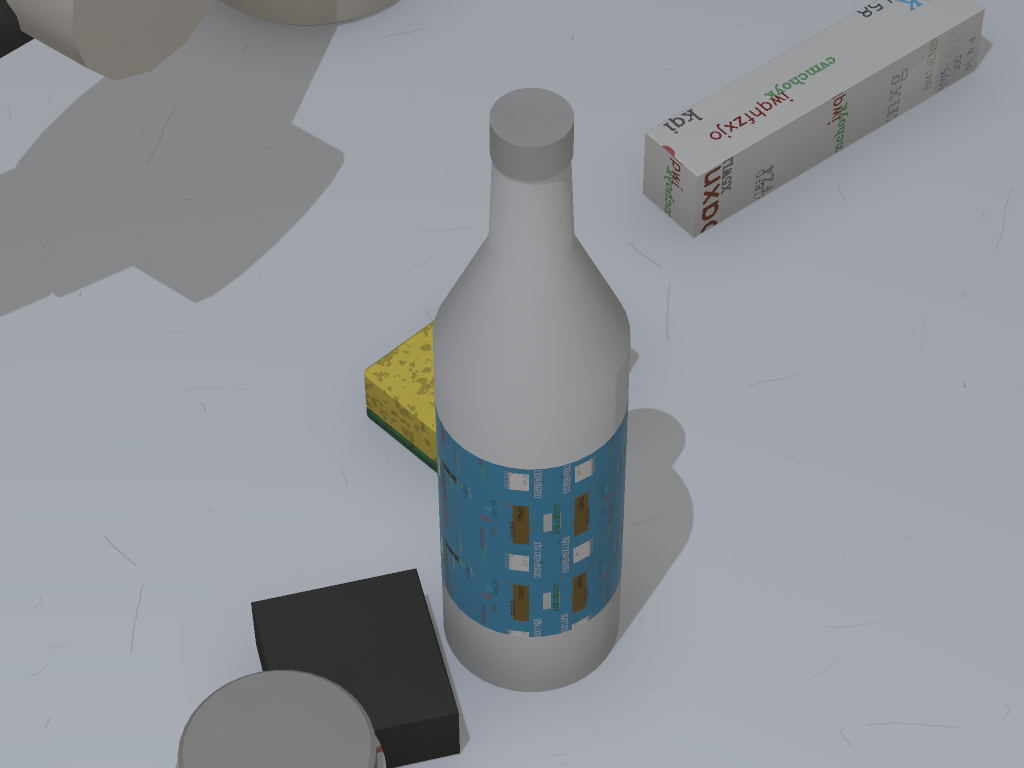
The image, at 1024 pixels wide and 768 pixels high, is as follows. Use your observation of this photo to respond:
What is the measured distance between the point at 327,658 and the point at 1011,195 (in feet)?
1.436

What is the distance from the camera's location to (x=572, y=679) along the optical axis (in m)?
1.231

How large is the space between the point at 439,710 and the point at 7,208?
15.13 inches

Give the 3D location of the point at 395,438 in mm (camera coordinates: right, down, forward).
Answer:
(-53, 25, 1319)

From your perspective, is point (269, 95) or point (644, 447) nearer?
point (644, 447)

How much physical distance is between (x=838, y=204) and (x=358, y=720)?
43.6 centimetres

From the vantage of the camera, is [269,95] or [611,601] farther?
[269,95]

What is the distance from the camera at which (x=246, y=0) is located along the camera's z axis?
1493 millimetres

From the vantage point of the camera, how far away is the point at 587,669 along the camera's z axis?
48.53 inches

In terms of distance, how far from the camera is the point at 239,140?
56.97 inches

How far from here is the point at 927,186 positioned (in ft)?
4.672

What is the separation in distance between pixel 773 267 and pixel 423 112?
0.200m

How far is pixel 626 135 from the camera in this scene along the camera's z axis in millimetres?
1448

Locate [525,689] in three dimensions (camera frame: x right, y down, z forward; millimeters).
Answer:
(6, 129, 1230)

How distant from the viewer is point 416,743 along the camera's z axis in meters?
1.196

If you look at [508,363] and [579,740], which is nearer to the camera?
[508,363]

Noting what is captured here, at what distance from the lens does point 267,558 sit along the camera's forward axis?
4.192ft
